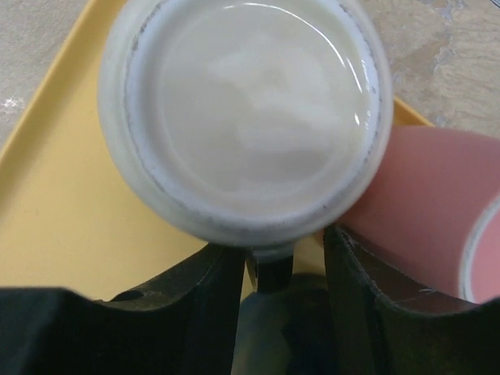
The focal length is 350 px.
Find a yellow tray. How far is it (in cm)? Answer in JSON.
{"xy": [56, 229], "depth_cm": 16.3}
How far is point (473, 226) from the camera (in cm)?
9.6
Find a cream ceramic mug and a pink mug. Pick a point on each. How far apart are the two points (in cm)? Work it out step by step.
Cream ceramic mug: at (247, 96), depth ≈ 8.9 cm
Pink mug: at (480, 216), depth ≈ 9.6 cm
Gap across the image ≈ 7.1 cm
Depth gap = 9.6 - 8.9 = 0.7 cm
Total distance = sqrt(gap across the image^2 + depth gap^2) = sqrt(7.1^2 + 0.7^2) = 7.1 cm
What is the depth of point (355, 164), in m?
0.098
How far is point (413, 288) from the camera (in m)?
0.078
